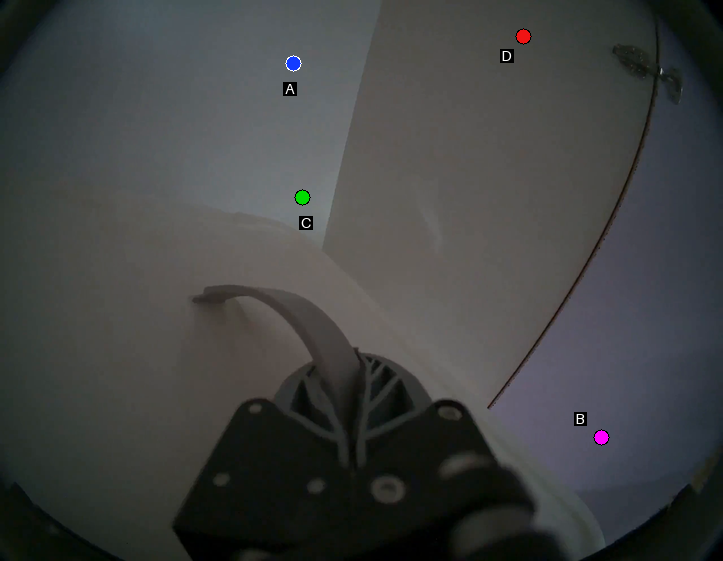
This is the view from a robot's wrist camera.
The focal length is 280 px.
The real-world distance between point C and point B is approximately 29 in.
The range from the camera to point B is 14 in.
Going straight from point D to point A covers 15 in.
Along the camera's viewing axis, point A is 17 in out.
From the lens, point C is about 24 in away.
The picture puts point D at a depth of 13 in.
